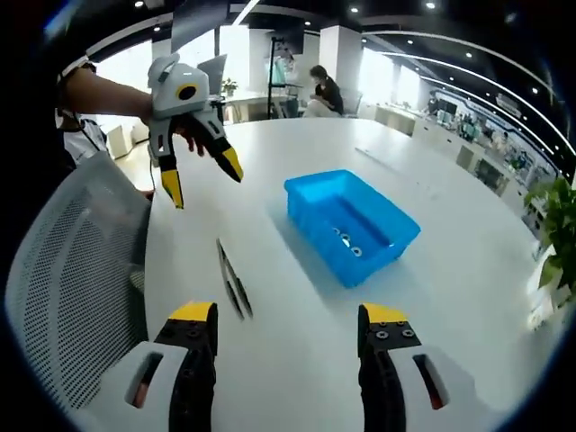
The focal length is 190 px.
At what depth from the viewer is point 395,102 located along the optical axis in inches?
131.42

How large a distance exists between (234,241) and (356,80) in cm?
433.4

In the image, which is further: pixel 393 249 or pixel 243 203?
pixel 243 203

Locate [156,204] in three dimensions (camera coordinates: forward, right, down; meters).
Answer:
(0.303, -0.261, -0.030)

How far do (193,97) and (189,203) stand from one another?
0.618 feet

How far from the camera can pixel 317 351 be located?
0.146 metres

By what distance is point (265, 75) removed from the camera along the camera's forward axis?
2.581m

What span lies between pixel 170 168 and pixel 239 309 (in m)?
0.188

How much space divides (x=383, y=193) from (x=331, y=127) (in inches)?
21.30

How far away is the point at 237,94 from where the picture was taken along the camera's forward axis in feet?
8.146

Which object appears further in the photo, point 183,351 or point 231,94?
point 231,94

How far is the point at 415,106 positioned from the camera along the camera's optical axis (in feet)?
10.915

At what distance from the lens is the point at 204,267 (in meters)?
0.212

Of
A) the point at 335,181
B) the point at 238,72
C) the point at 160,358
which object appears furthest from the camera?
the point at 238,72

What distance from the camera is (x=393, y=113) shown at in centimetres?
231.6

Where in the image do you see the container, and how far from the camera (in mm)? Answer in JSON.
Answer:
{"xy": [352, 223], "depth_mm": 282}

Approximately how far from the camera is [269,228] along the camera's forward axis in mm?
270

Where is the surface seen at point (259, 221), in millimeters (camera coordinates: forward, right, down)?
(279, -45, 3)
